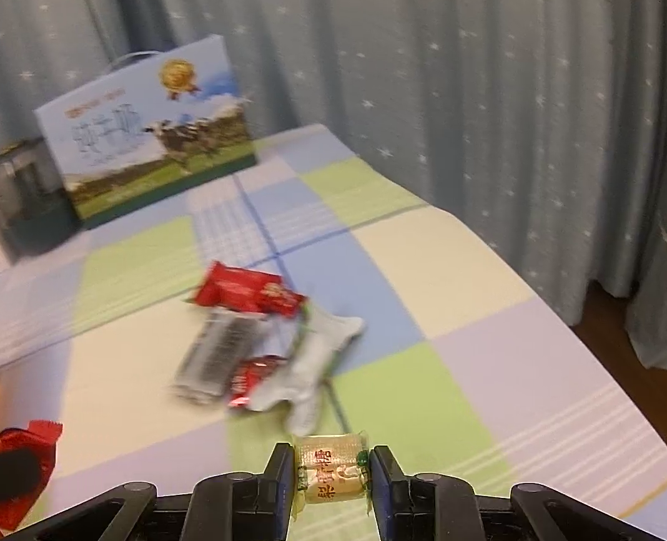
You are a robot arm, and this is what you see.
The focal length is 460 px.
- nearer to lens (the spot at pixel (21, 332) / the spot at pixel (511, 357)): The spot at pixel (511, 357).
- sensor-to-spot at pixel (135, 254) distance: 52.2 centimetres.
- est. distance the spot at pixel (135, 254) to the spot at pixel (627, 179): 125.4 centimetres.
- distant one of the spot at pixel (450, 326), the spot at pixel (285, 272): The spot at pixel (285, 272).
